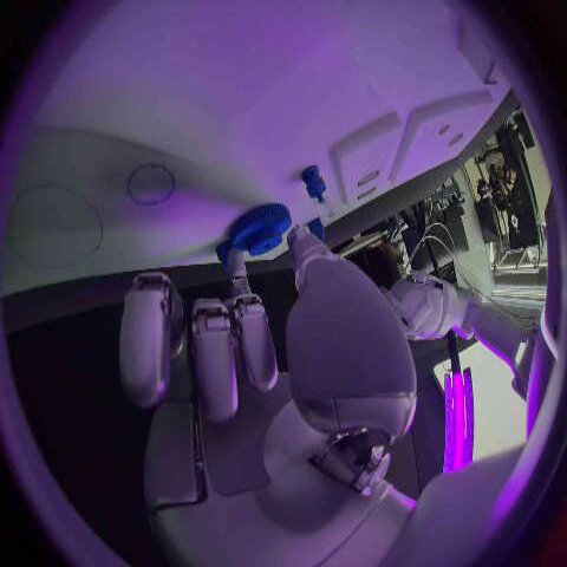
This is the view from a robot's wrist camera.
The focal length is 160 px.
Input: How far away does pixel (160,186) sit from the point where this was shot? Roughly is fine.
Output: 6 cm
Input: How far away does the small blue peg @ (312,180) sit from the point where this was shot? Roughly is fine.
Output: 10 cm
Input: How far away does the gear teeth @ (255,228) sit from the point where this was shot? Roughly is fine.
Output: 13 cm
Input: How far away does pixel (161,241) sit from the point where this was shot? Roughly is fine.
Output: 10 cm
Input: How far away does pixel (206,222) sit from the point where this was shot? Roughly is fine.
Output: 11 cm
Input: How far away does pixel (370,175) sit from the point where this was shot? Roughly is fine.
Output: 12 cm
